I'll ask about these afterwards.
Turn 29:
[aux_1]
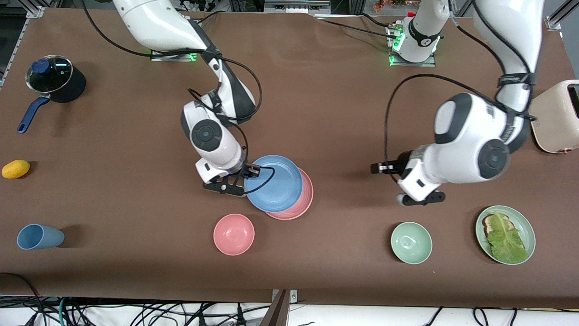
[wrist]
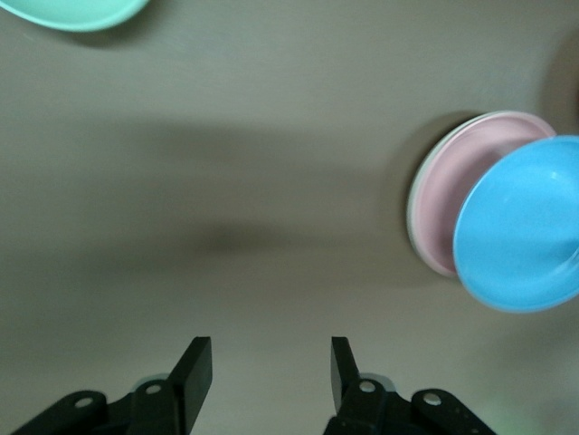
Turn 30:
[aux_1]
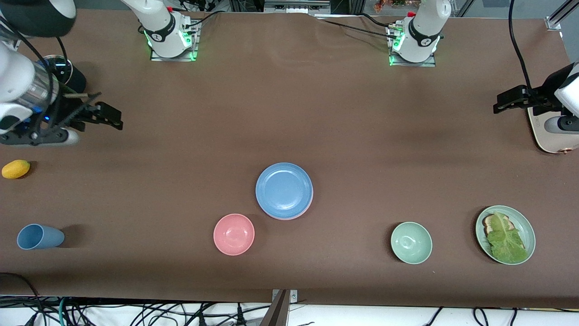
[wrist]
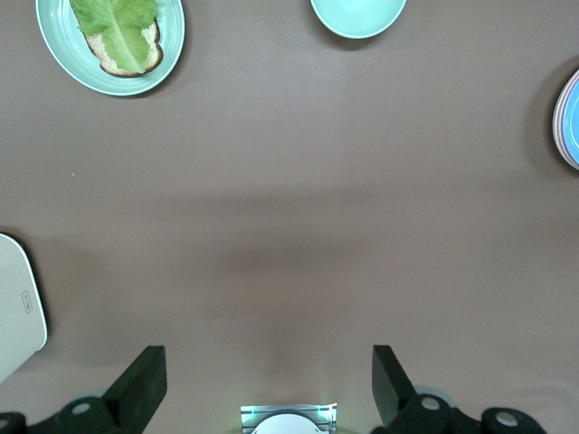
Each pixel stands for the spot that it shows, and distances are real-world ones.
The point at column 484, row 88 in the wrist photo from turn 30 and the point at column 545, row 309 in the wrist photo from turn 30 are 43cm apart.
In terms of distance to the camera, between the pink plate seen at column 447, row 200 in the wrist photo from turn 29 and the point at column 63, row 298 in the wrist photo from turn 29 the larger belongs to the pink plate seen at column 447, row 200 in the wrist photo from turn 29.
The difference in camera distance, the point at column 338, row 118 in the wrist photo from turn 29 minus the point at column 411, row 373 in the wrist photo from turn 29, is -17cm.
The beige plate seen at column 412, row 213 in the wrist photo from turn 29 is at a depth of 40cm.
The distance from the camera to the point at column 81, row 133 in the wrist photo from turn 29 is 30cm.
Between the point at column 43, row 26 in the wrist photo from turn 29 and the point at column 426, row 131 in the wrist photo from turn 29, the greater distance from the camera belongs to the point at column 426, row 131 in the wrist photo from turn 29.
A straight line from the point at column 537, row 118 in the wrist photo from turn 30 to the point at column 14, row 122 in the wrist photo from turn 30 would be 83cm long.
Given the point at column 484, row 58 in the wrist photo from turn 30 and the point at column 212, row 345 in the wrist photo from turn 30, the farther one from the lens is the point at column 212, row 345 in the wrist photo from turn 30.
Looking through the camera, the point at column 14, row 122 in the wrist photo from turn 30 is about 54cm away.
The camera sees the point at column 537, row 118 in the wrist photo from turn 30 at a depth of 56cm.
